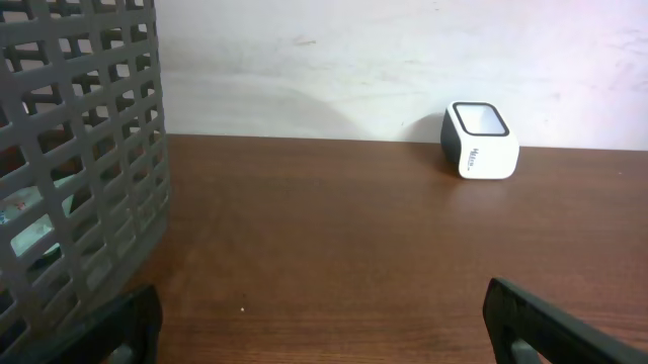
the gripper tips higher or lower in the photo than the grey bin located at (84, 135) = lower
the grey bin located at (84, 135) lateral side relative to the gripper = left
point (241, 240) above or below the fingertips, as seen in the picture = above
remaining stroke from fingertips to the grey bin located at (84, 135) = 135 mm
